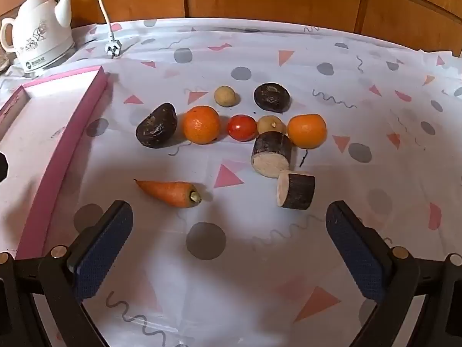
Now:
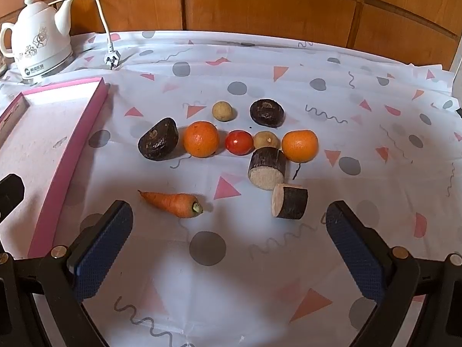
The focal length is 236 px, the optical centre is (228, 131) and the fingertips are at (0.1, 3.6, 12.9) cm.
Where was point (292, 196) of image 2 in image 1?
[298, 184]
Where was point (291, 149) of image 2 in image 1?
[298, 134]
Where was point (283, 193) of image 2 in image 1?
[288, 180]
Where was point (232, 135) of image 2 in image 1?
[234, 120]
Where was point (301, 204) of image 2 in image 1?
[307, 193]
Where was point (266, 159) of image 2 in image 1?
[270, 144]
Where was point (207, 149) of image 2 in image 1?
[207, 135]
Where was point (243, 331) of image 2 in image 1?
[242, 332]
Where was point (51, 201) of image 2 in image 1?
[45, 190]
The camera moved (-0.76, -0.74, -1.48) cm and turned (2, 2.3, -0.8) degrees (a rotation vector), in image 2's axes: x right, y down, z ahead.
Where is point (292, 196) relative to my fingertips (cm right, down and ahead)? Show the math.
Same point in image 1: (298, 184)
Lens distortion: small
Corrected for the turn = (298, 184) rotated by (-2, -2.3, 0.8) degrees = (288, 193)
Disparity in x = 288 − 292 = -4 px, too small to triangulate
Depth by eye ≈ 18.5 cm
Right of the camera ≈ 5.3 cm
Down from the camera ≈ 5.4 cm
From the fingertips = (right, down, depth) − fingertips = (5.3, 5.4, 18.5) − (0.1, 3.6, 12.9) = (5.2, 1.8, 5.6) cm
Would the fingertips close on that exact spot? no
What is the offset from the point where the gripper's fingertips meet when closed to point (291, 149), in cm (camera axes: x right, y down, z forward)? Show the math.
Same point in image 1: (298, 134)
Lens distortion: small
Corrected for the turn = (298, 134) rotated by (-2, -2.3, 0.8) degrees = (288, 143)
Disparity in y = 143 − 149 = -6 px, too small to triangulate
Depth by eye ≈ 24.3 cm
Right of the camera ≈ 6.7 cm
Down from the camera ≈ 1.9 cm
From the fingertips = (right, down, depth) − fingertips = (6.7, 1.9, 24.3) − (0.1, 3.6, 12.9) = (6.6, -1.7, 11.4) cm
Would the fingertips close on that exact spot? no
